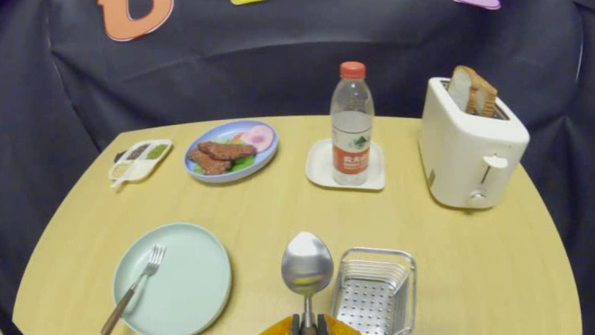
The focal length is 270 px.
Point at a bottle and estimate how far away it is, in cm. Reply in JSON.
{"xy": [354, 100], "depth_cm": 31.0}
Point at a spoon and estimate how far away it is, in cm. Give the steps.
Position in the image: (306, 256)
Edge pixels: (281, 269), (325, 287)
Size in pixels = sqrt((325 - 281)^2 + (287 - 269)^2) = 48 px
Real size: about 3.2 cm
Depth = focal length * real size / size in pixels = 270 * 3.2 / 48 = 18.0 cm
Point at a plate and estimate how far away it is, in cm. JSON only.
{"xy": [175, 307], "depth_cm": 30.5}
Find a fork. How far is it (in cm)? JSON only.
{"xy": [157, 248], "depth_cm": 37.3}
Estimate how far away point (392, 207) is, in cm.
41.1
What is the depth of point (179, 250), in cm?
37.4
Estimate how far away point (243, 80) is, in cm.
65.3
